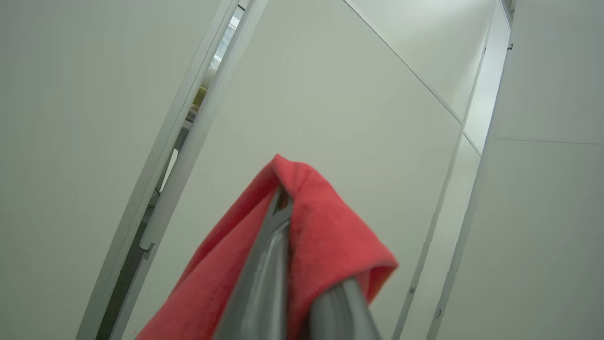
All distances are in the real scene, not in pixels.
Input: Between the spot at pixel column 447, row 223 and the spot at pixel column 70, row 175, what's the distance?
Output: 1285 millimetres.
Input: I want to know how far the spot at pixel column 447, row 223 is from the camera.
Output: 1051 millimetres.
Input: Which is the more faraway one, the spot at pixel column 190, row 241 or the spot at pixel column 365, row 161?
Output: The spot at pixel column 365, row 161.
Input: Let me know the depth of the spot at pixel column 107, row 255.
Output: 406 millimetres.
Input: Compute the depth of the spot at pixel column 70, row 175 in camera coordinates.
Output: 361 millimetres.
Input: depth of the spot at pixel column 448, row 110
Output: 992 millimetres.
Input: Estimate the distance that separates the spot at pixel column 67, row 313 and the spot at pixel column 365, row 161.
Output: 790 millimetres.
Input: In the actual world, the spot at pixel column 448, row 110 is how far from the spot at pixel column 107, row 255?
Output: 1231 millimetres.
